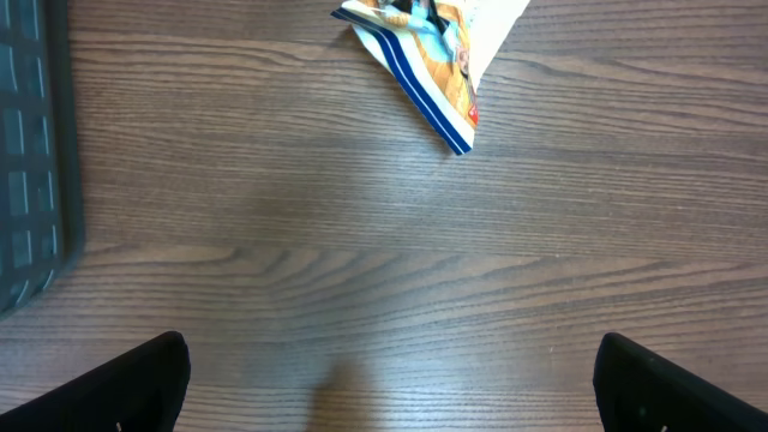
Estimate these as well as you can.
the snack bag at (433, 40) lateral side vs the fingertips: Right.
forward gap from the gripper tips along the approach axis to the snack bag: 20 cm.
in-hand camera vertical offset from the tool axis to the snack bag: Up 6 cm.
